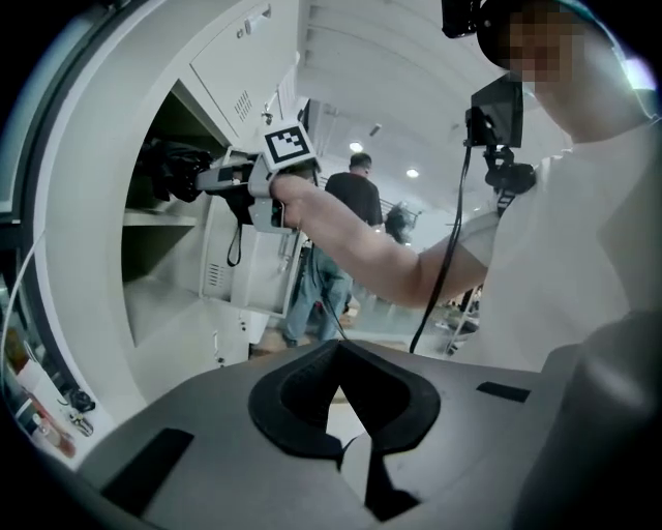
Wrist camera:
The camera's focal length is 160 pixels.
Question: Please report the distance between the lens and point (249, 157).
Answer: Depth: 17.8 cm.

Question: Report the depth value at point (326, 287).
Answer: Depth: 116.9 cm.

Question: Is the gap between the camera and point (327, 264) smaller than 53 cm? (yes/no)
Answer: no

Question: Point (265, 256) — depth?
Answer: The depth is 39.0 cm.

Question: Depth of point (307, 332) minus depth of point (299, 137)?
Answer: 135.5 cm farther.

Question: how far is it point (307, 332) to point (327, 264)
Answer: It comes to 85.7 cm.

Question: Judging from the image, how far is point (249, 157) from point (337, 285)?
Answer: They're about 99.8 cm apart.

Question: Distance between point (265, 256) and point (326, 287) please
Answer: They're about 81.3 cm apart.

